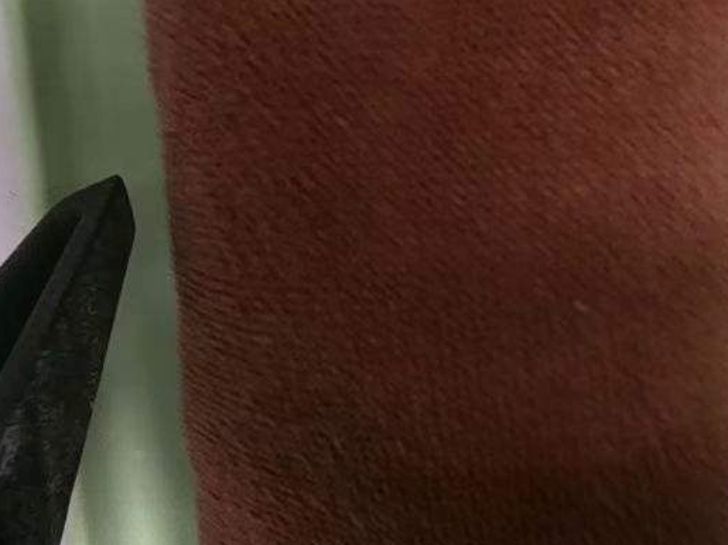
The distance from the camera to pixel [717, 236] comes out to 0.088 meters.
The difference in camera distance, pixel [96, 158] minus pixel [433, 50], is 0.057 meters.
The distance from the camera to pixel [470, 350] is 0.093 meters.
